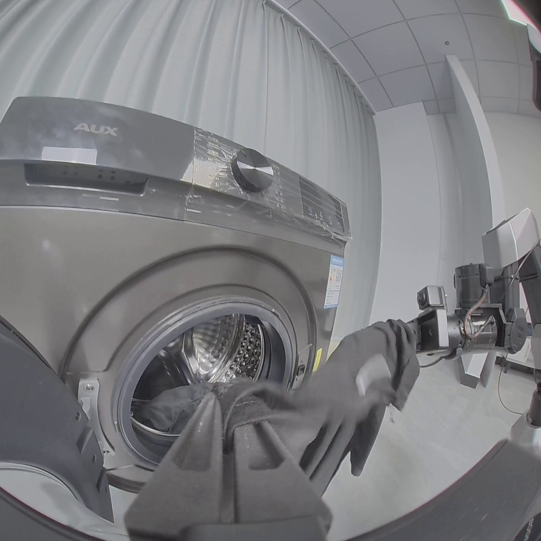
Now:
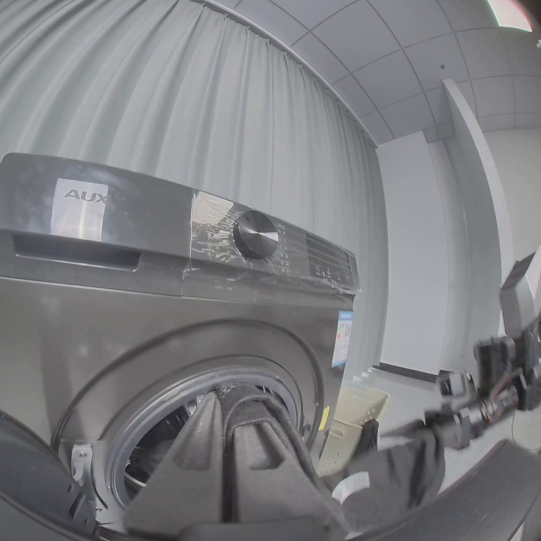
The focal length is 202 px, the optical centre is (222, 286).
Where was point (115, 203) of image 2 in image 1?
[122, 135]
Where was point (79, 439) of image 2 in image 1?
[86, 371]
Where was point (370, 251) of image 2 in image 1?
[362, 216]
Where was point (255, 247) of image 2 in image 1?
[252, 180]
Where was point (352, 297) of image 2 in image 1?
[343, 243]
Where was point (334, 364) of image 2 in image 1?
[326, 306]
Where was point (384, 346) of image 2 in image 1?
[373, 311]
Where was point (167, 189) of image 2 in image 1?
[170, 125]
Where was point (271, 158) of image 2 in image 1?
[264, 116]
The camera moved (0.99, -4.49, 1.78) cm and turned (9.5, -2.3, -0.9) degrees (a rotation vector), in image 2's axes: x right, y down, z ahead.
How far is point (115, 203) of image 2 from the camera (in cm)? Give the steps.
Match in image 1: (122, 135)
Lens distortion: too large to triangulate
Depth by eye: about 16.7 cm
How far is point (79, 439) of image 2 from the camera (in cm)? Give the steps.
Match in image 1: (86, 371)
Lens distortion: too large to triangulate
Depth by eye: about 15.8 cm
